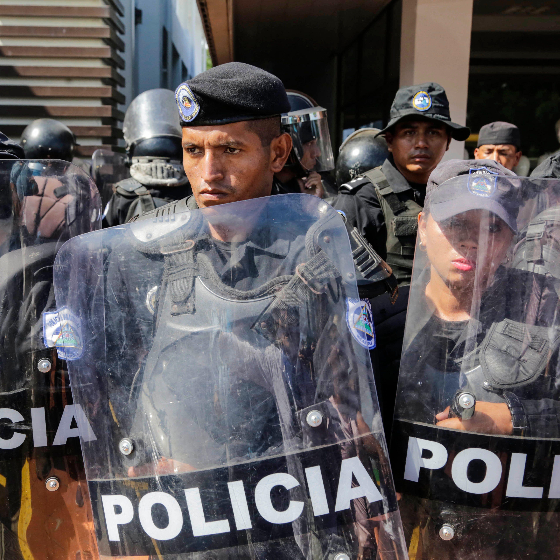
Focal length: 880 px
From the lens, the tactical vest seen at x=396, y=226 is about 246.3 cm away.
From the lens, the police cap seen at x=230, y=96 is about 172.1 cm away.
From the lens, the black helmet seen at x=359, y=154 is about 338.3 cm away.
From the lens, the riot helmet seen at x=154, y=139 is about 310.5 cm away.
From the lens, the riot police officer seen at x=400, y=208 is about 249.6 cm away.
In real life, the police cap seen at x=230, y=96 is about 21.3 cm long.
